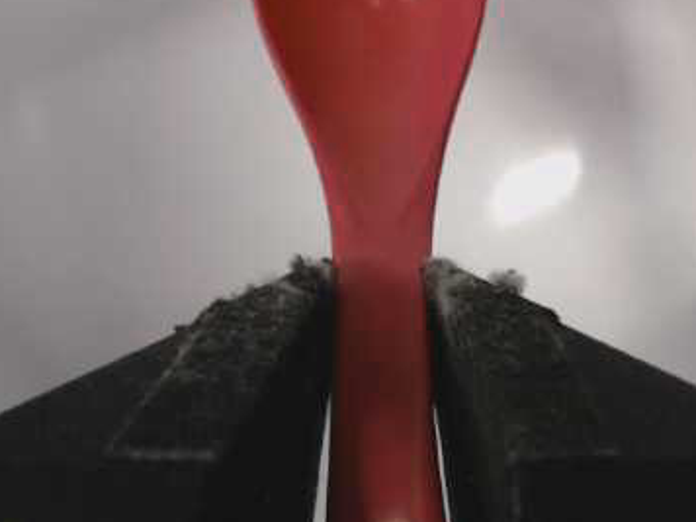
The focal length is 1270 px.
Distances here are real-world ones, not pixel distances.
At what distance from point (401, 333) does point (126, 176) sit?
0.107 meters

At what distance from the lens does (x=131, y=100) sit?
250 millimetres

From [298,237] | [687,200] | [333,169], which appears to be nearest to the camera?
[333,169]

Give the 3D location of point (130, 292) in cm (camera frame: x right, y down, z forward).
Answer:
(-4.2, 0.6, 24.6)

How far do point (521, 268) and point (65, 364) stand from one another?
0.088m

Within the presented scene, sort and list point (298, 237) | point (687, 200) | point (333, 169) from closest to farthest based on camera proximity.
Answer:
1. point (333, 169)
2. point (687, 200)
3. point (298, 237)

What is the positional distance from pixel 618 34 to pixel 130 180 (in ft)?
0.321

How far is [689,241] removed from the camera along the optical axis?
0.221 metres

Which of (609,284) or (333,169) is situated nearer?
(333,169)

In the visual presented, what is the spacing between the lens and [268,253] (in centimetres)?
25.7

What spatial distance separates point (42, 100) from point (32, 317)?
4.0cm

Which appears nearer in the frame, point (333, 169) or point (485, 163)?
point (333, 169)

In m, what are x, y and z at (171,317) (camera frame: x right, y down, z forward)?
(-0.034, 0.011, 0.250)

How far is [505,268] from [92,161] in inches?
3.24

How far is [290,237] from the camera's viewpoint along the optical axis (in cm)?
25.7

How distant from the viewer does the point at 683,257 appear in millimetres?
221

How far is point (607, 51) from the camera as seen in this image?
23.4cm

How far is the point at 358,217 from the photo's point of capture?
0.167m

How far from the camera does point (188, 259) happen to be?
25.5 centimetres

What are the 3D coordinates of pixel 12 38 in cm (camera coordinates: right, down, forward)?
(-5.9, -3.9, 22.7)

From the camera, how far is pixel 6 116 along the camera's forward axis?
0.755ft

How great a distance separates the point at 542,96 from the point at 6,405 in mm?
114
